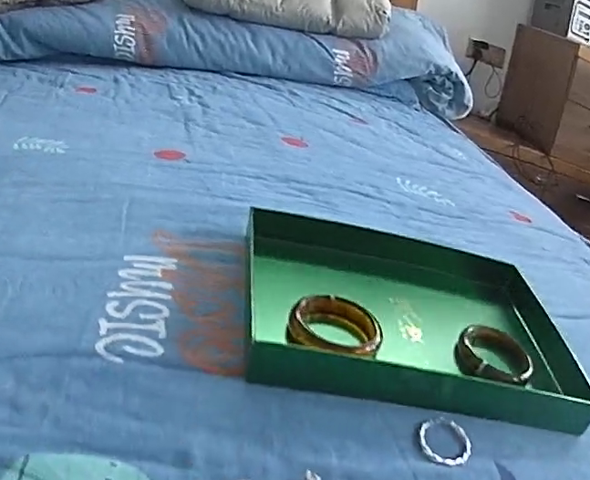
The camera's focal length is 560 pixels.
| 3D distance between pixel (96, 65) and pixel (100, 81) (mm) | 199 |
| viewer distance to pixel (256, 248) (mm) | 538 |
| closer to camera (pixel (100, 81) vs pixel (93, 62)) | pixel (100, 81) |
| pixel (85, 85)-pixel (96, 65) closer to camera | pixel (85, 85) |
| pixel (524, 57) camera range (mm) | 1966 |
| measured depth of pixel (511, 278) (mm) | 590 |
